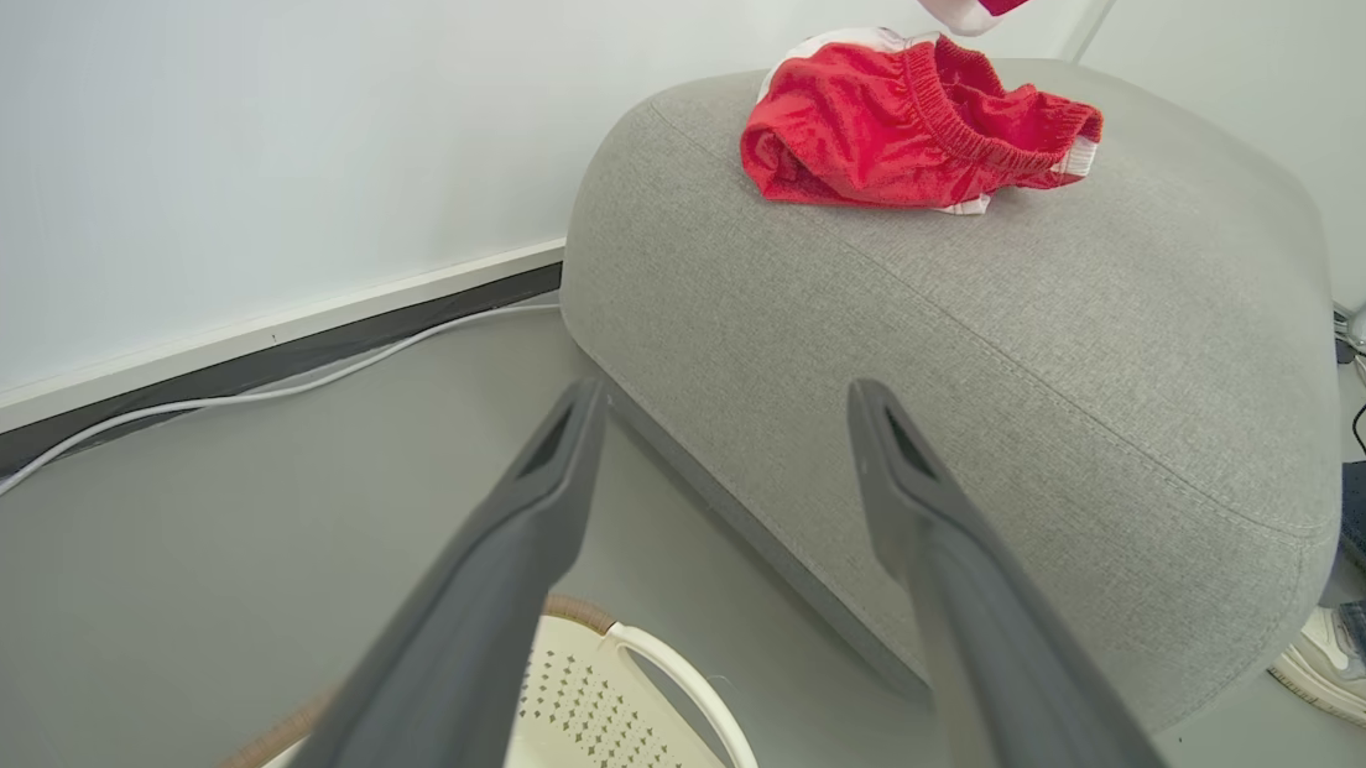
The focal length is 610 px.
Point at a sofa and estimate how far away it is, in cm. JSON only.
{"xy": [1030, 349], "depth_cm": 31.0}
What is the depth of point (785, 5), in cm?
66.8
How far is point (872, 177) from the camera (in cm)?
32.5
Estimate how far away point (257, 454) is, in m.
0.449
